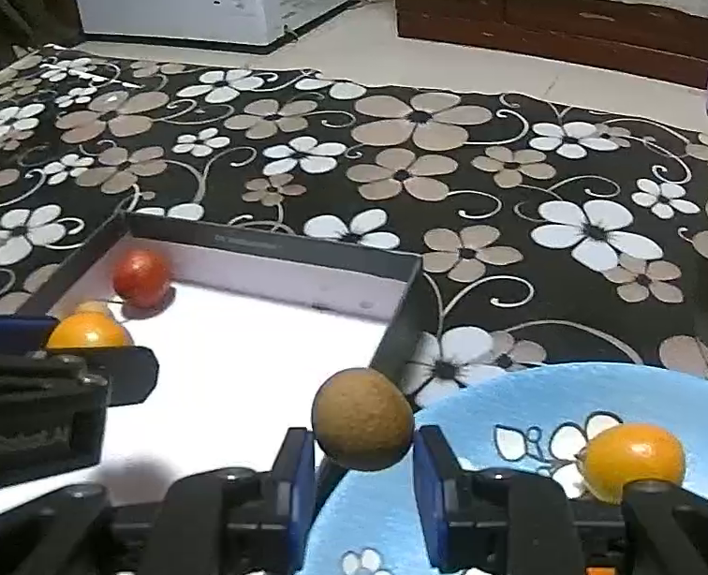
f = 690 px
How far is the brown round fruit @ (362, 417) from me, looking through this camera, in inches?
5.8
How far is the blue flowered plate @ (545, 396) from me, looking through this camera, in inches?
10.4
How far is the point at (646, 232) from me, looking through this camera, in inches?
15.2
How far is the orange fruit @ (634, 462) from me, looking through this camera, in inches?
9.0
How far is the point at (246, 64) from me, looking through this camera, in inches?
74.0
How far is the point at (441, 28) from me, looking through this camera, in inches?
73.4
